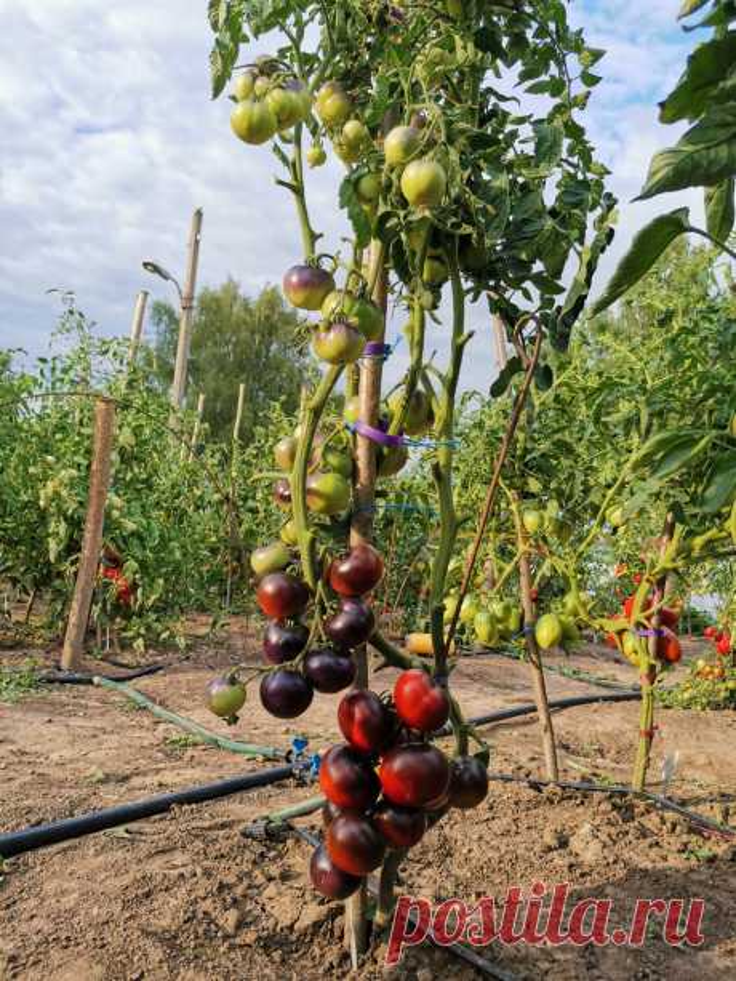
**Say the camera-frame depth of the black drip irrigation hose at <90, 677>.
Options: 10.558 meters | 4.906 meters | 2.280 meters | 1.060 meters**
2.280 meters

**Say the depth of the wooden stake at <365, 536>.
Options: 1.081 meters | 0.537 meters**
1.081 meters

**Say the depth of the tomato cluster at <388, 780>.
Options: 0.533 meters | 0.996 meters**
0.996 meters

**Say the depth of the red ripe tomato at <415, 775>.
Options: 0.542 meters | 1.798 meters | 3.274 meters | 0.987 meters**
0.987 meters

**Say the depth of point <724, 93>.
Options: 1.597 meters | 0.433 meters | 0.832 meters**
0.832 meters

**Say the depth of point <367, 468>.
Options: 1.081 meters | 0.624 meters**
1.081 meters

